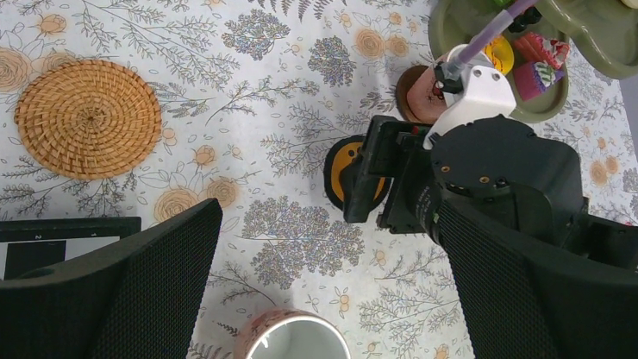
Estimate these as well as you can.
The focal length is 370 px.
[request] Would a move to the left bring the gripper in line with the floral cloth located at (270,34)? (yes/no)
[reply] yes
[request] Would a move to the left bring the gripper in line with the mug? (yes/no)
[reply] yes
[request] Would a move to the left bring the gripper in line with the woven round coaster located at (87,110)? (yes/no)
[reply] yes
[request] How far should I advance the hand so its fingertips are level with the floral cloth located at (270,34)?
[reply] Around 28.1 centimetres forward.
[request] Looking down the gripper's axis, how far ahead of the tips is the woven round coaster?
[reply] 15.3 centimetres from the fingertips.
